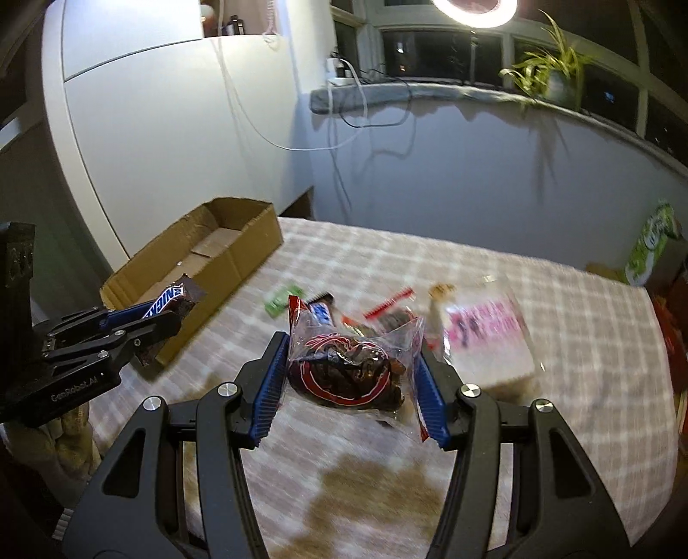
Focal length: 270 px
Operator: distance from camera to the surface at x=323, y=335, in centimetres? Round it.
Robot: I'd say 10 cm.
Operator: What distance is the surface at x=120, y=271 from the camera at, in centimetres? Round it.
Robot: 29 cm or so.
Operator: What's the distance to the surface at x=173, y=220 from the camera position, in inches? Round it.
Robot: It's roughly 17 in from the lens.
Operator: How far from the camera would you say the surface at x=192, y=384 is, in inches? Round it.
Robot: Somewhere near 9 in.
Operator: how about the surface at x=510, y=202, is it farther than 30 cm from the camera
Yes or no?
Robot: Yes.
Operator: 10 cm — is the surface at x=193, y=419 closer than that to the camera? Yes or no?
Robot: Yes.
